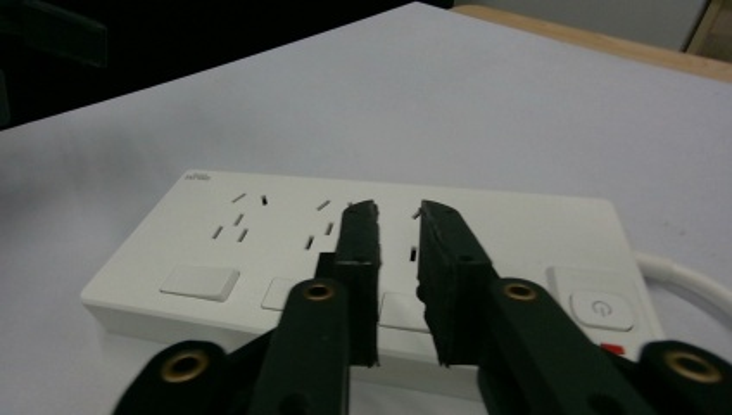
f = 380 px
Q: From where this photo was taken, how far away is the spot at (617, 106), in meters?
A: 0.261m or so.
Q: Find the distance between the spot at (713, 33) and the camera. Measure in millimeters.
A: It's roughly 1002mm from the lens.
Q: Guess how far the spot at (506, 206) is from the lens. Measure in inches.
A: Depth: 6.4in.
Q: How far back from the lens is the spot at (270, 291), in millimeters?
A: Approximately 140mm.
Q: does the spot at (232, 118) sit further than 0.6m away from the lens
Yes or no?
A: no
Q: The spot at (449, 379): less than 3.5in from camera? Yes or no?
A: no
